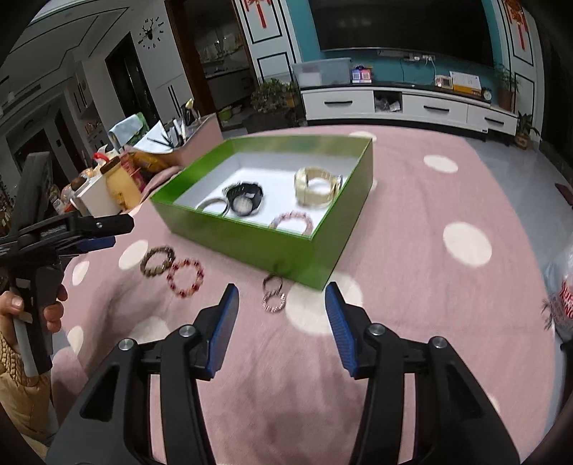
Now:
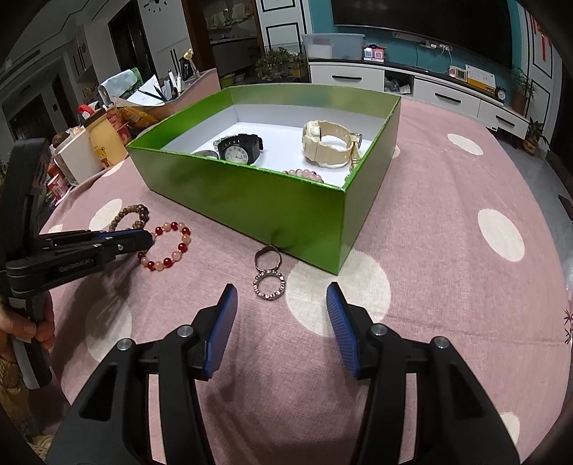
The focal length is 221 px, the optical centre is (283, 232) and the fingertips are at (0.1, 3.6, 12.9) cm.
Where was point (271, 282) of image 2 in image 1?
[275, 300]
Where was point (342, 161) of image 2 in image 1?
[326, 201]
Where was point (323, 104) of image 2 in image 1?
[310, 151]
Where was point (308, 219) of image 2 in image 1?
[300, 251]
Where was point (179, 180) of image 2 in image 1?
[196, 226]
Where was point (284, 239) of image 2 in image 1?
[284, 267]
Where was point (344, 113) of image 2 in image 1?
[327, 157]
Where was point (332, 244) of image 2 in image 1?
[317, 269]
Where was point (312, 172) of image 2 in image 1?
[303, 214]
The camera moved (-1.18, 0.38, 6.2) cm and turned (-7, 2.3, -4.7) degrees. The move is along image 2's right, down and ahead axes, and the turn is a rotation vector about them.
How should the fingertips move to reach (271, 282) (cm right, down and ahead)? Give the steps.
In image 1: (275, 300)
Lens distortion: too large to triangulate
Estimated depth ≈ 15.2 cm
Right of the camera = (x − centre x) × depth ÷ focal length = (271 − 283) × 15.2 ÷ 221 = -0.8 cm
Down from the camera = (y − centre y) × depth ÷ focal length = (282 − 232) × 15.2 ÷ 221 = 3.4 cm
Offset = (right, down, depth) − fingertips = (-0.8, 3.4, 15.2) − (0.1, 3.6, 12.9) = (-0.9, -0.2, 2.3) cm
Would the fingertips close on that exact spot? no
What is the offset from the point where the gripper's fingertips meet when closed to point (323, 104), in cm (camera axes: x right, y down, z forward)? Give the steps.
In image 1: (310, 151)
Lens distortion: too large to triangulate
Estimated depth ≈ 25.5 cm
Right of the camera ≈ 5.4 cm
Down from the camera ≈ -17.0 cm
Offset = (right, down, depth) − fingertips = (5.4, -17.0, 25.5) − (0.1, 3.6, 12.9) = (5.3, -20.6, 12.6) cm
Would the fingertips close on that exact spot? no
